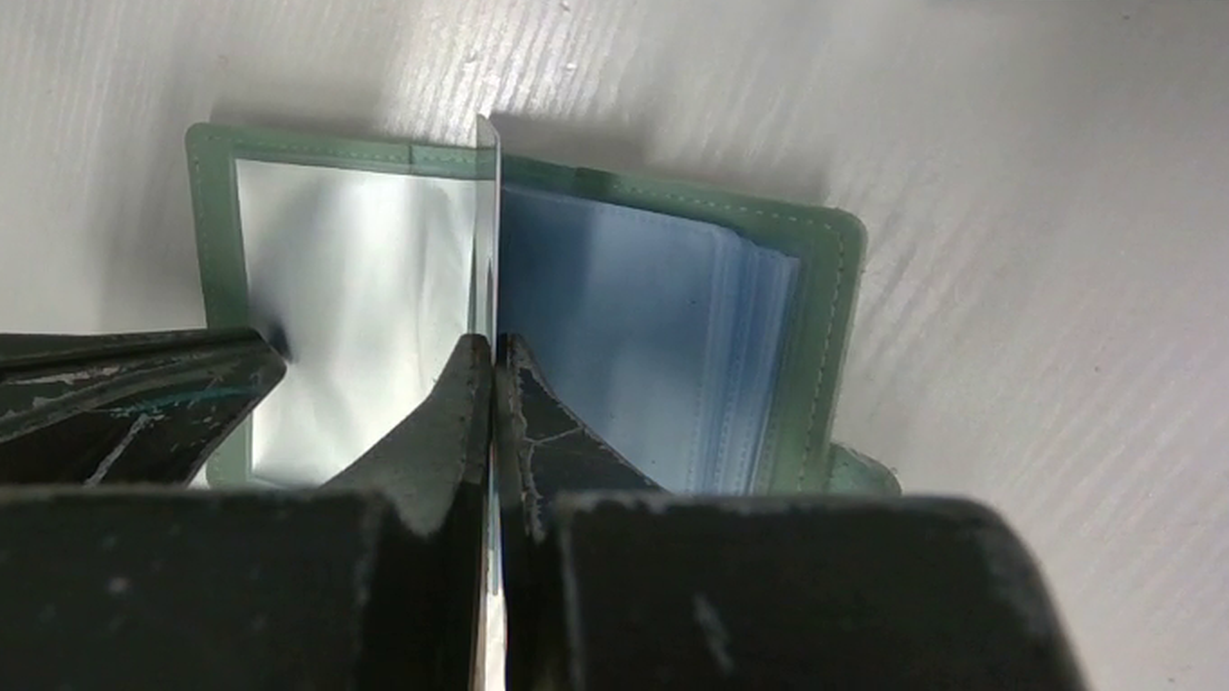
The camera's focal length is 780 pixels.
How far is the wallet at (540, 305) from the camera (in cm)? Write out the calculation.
Actual size ~ 15.9 cm
Endpoints: (204, 300), (850, 310)
Size in the image = sqrt((850 - 204)**2 + (310 - 300)**2) = 646 px
Depth = focal length * actual size / size in the image = 780 * 15.9 / 646 = 19.2 cm
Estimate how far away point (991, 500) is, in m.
0.16
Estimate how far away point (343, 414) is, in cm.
20.2
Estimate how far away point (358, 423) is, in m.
0.20
